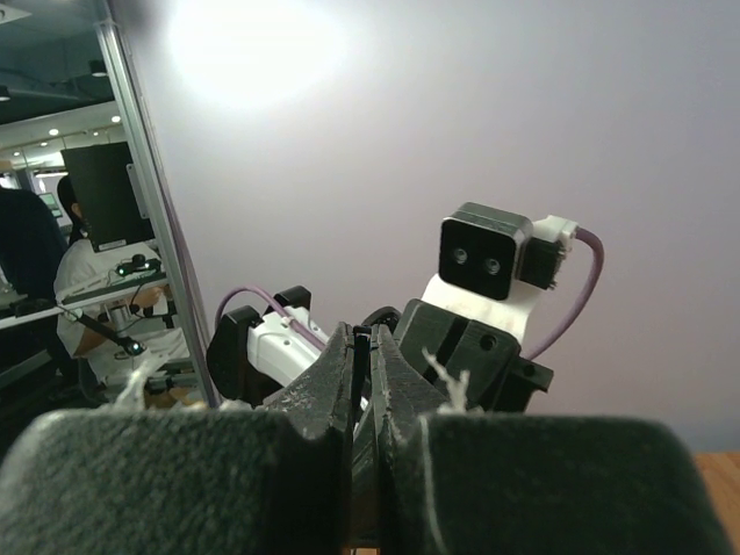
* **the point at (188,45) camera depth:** 73.6cm.
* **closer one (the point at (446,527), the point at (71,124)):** The point at (446,527).
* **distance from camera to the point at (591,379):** 80.0cm.
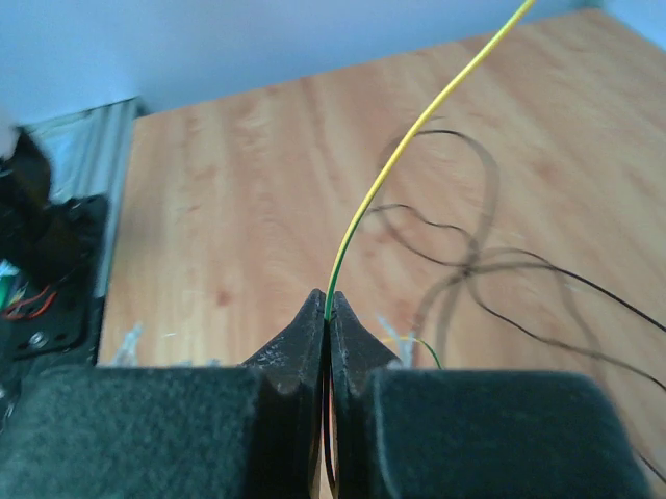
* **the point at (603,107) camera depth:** 46.6cm.
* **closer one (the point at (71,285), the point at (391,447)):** The point at (391,447).
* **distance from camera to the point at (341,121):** 51.6cm.
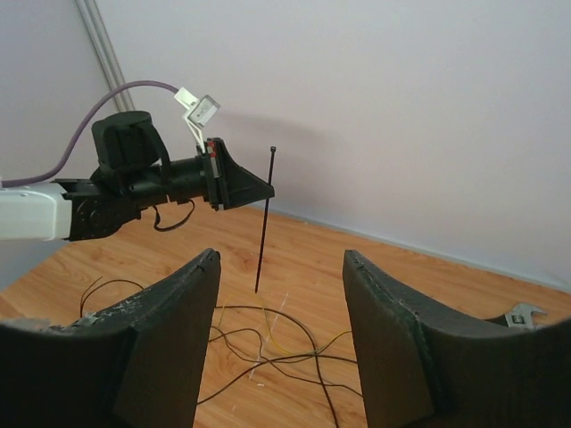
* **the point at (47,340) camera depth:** 4.3cm.
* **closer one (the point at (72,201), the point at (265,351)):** The point at (72,201).
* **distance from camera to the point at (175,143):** 89.0cm.
